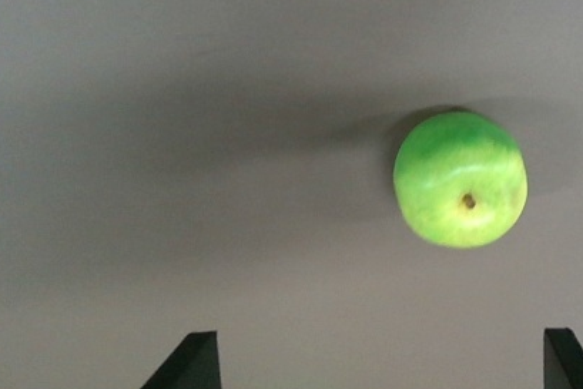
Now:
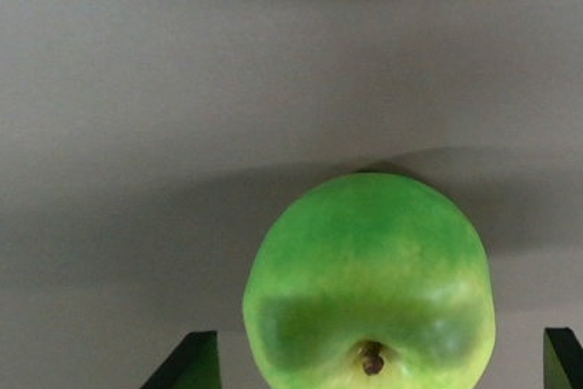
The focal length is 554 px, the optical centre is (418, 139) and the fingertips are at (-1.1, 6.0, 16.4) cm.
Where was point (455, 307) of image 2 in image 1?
[509, 173]
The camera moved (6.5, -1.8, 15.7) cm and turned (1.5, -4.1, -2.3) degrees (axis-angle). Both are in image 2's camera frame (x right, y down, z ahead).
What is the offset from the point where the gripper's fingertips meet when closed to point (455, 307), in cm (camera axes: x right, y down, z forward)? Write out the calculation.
In image 1: (509, 173)
Lens distortion: small
Without the rotation = (509, 173) rotated by (-1.5, 4.1, 2.3) degrees = (549, 193)
Disparity in y = 193 - 307 = -114 px
Pixels from centre = 193 - 139 = 54 px
Depth = (focal length · move down - pixels from centre · move ahead) / disparity = (554 · (-1.8) - 54 · 15.7) / (-114) = (-997.2 - 847.8) / (-114) = -1845 / (-114) = 16.2 cm
Right of the camera = (x - centre x) · depth / focal length = (455 - 418) · 16.2 / 554 = 1.1 cm
Down from the camera = (y - centre y) · depth / focal length = (307 - 139) · 16.2 / 554 = 4.9 cm
Offset = (right, down, depth) - fingertips = (1.1, 4.9, 16.2) - (-1.1, 6.0, 16.4) = (2.2, -1.1, -0.2) cm
Is that point where the fingertips would close? maybe
